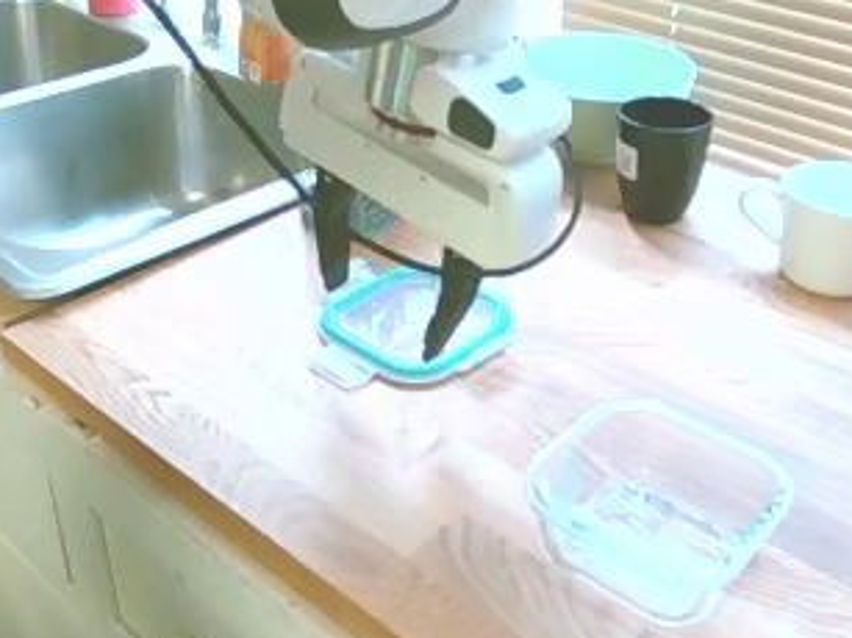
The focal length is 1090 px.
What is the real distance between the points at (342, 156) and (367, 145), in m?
0.025
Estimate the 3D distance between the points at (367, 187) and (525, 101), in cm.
12.8
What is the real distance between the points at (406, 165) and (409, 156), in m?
0.005
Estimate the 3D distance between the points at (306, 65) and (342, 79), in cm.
3.1
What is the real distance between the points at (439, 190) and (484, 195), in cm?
3.1
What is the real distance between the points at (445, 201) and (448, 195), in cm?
0.5
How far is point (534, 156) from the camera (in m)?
0.611
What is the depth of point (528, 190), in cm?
60.2
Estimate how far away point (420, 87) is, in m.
0.593
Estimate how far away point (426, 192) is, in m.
0.649
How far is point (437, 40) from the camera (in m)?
0.581
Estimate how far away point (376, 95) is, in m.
0.612
